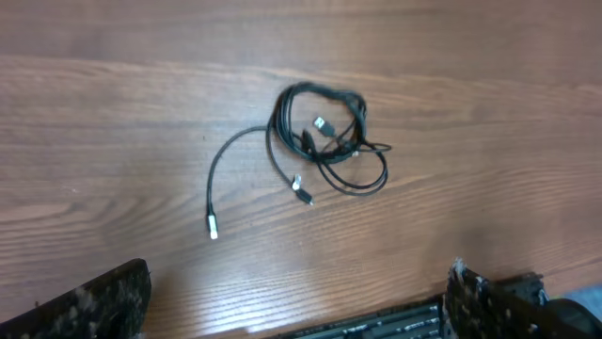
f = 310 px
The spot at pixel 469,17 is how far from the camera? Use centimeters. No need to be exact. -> 53cm.
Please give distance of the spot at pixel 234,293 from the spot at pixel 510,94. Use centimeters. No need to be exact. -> 59cm.
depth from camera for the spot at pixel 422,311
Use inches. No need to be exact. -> 19in.
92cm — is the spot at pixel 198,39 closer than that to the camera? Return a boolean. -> True
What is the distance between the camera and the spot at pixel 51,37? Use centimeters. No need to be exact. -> 33cm.
